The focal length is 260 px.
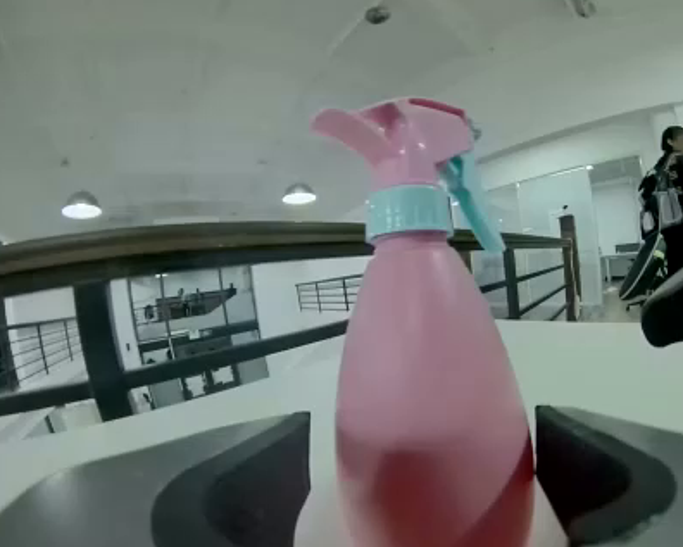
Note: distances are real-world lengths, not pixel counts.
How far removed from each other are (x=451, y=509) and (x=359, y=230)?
642 mm

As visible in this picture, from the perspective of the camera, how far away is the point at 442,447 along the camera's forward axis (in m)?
0.054

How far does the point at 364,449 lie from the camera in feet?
0.212

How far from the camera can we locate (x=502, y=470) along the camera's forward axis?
0.165ft

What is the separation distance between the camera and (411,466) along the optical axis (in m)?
0.056

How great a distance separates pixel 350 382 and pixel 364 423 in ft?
0.041

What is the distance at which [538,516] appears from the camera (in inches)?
3.19

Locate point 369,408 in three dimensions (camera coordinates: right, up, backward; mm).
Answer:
(6, -37, -66)

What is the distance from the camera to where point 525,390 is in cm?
20.8

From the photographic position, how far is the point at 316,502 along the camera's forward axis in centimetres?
14.4

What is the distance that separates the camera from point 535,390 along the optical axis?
0.200m

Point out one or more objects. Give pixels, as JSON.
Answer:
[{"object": "spray bottle", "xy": [428, 418]}]

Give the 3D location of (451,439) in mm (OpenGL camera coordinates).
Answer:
(25, -42, -54)
